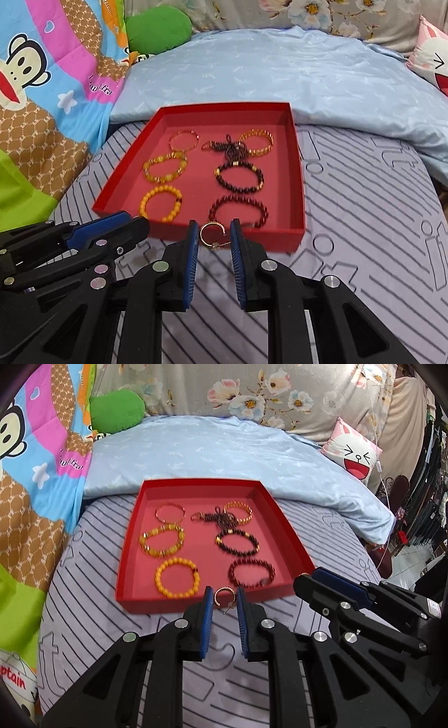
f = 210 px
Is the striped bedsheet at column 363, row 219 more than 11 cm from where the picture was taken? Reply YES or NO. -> YES
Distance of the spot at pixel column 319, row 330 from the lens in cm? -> Along the camera's viewing axis, the spot at pixel column 319, row 330 is 5.8 cm out.
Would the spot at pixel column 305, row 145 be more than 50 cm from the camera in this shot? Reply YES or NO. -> NO
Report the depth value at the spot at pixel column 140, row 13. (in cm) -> The camera sees the spot at pixel column 140, row 13 at a depth of 71.4 cm.
